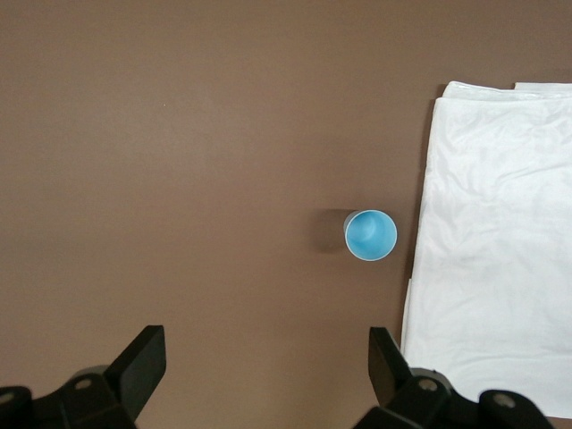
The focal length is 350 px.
(1) how far is the blue cup off the gripper centerline, left or right, in metres? Round it.
Solution: Estimate: 0.14 m right.
(2) How far away along the pointing direction is the blue cup from the gripper fingertips, in metres? Round it.
Solution: That'd be 0.41 m.
